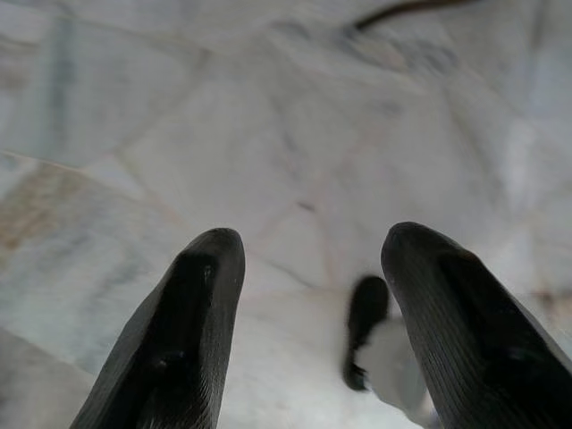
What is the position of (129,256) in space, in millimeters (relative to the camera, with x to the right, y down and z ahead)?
(-320, 80, 722)

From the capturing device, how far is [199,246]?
79mm

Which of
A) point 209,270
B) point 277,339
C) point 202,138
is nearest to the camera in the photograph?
point 209,270

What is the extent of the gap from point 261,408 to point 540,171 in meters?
0.720

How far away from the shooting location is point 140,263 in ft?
2.343

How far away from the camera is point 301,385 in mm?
641

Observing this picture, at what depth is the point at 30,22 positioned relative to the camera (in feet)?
2.743

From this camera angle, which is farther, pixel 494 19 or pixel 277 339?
pixel 494 19

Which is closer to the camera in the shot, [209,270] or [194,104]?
[209,270]

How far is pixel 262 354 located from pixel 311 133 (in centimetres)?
44.3

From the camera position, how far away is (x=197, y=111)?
78.3 cm

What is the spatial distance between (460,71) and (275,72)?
1.321 ft

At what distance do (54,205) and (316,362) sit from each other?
62.9 centimetres

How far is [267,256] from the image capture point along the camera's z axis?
0.686 meters

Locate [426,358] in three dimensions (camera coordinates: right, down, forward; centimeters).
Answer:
(2.8, 3.0, 7.5)

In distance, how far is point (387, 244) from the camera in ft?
0.339

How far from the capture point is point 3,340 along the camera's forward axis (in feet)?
2.336

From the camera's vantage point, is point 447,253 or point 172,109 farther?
point 172,109

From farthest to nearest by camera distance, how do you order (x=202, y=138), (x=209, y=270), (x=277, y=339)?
1. (x=202, y=138)
2. (x=277, y=339)
3. (x=209, y=270)

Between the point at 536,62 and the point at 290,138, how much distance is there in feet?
1.866

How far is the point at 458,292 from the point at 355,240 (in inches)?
24.63

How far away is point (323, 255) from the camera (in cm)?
68.0

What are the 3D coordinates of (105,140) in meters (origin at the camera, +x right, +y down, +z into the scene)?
(-0.401, -0.164, 0.785)
